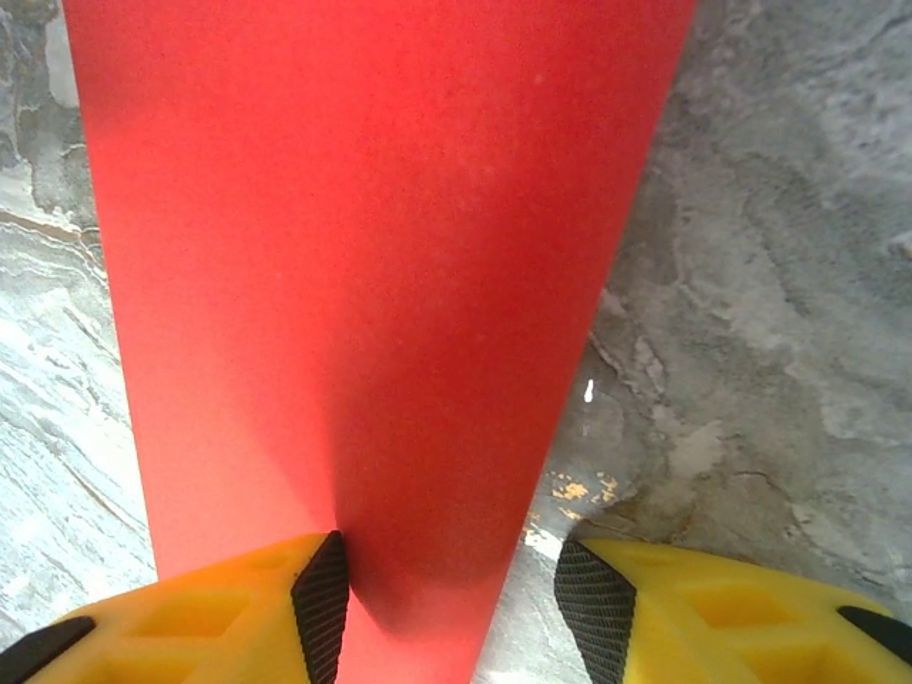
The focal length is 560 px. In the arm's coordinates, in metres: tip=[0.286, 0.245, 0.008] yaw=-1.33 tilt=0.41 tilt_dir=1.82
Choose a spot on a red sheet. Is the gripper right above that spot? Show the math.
Red sheet: pixel (365, 198)
Spot straight below the gripper: (465, 550)
Error right in the image: about -0.014 m
Error up in the image: about 0.058 m
Image right, in the arm's axes = (cos(yaw), sin(yaw)) = (cos(-1.33), sin(-1.33)) = (0.238, -0.971)
Image up, in the arm's axes = (-sin(yaw), cos(yaw)) = (0.971, 0.238)
Move = error right * image right + error up * image up = -0.014 * (0.238, -0.971) + 0.058 * (0.971, 0.238) = (0.053, 0.027) m
Target = tip + move = (0.286, 0.245) + (0.053, 0.027) = (0.339, 0.272) m
Distance to move = sqrt(0.053^2 + 0.027^2) = 0.059 m
Lined up (within 0.02 m)? 0.059 >= 0.02, so no
